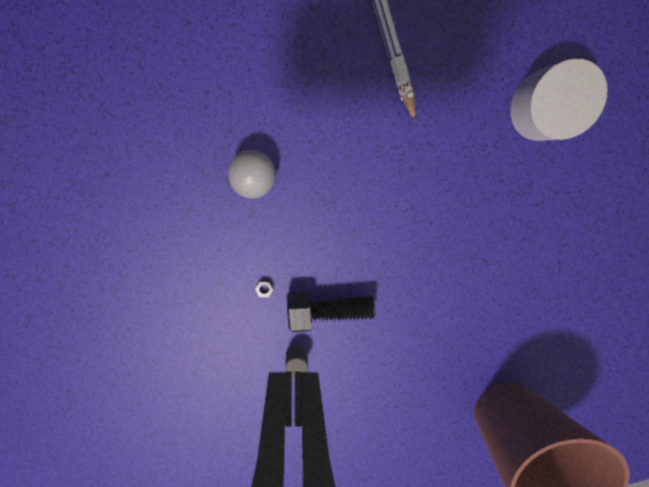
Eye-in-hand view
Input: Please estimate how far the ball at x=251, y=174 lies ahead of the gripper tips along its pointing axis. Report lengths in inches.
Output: 6.7in.
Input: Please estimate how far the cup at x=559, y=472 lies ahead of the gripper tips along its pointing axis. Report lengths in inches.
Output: 3.3in.
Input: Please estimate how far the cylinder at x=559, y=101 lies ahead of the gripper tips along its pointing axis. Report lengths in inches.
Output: 7.5in.
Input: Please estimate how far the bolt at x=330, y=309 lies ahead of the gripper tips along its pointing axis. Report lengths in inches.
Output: 6.0in.
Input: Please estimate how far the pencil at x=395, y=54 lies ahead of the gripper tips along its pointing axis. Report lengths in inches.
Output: 8.5in.
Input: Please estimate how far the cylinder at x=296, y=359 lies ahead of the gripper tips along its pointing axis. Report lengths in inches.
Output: 5.4in.
